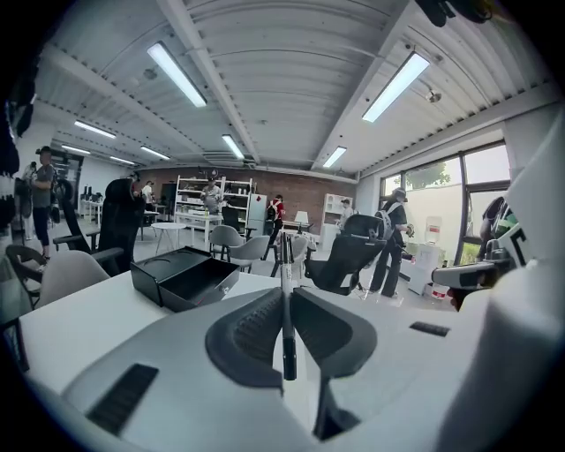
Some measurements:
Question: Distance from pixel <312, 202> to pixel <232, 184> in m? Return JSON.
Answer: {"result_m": 2.79}

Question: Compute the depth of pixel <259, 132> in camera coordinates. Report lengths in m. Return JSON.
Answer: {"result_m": 2.79}

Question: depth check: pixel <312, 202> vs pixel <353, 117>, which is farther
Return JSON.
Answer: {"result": "pixel <312, 202>"}

